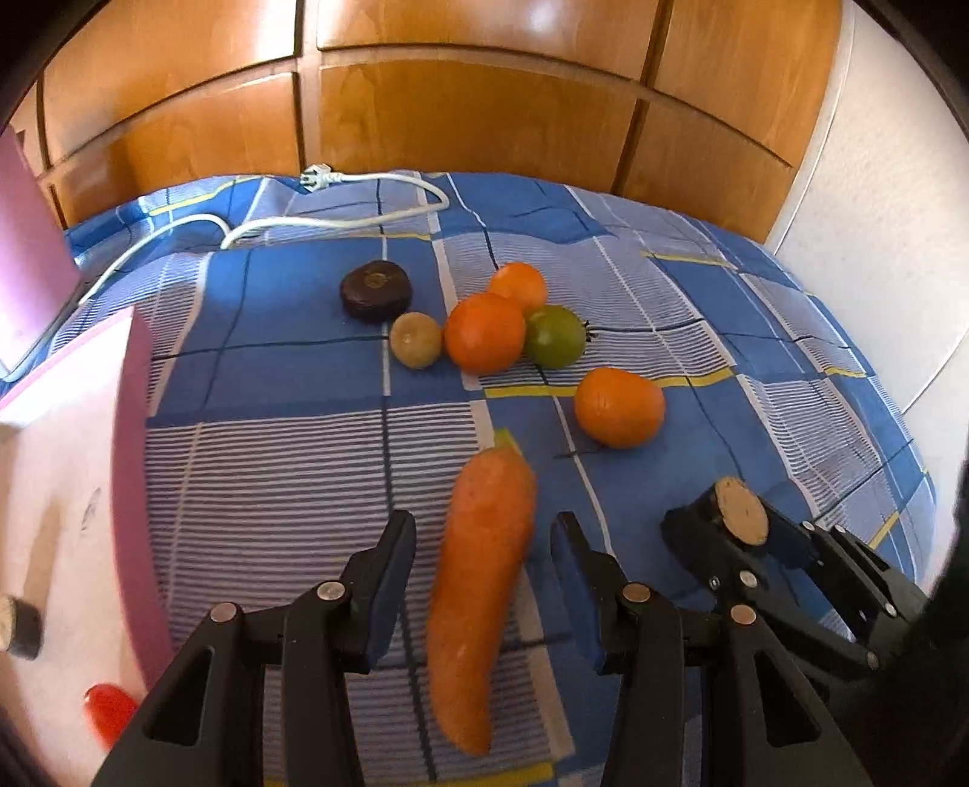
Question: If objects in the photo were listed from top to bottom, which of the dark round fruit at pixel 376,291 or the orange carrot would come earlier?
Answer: the dark round fruit

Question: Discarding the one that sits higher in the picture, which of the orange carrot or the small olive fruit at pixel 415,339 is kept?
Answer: the orange carrot

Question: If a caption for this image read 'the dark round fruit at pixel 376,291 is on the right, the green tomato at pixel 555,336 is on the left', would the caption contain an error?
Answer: yes

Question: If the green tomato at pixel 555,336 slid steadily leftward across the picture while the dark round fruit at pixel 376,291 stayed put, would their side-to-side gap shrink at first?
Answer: yes

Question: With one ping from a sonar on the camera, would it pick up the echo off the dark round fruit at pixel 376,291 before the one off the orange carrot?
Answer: no

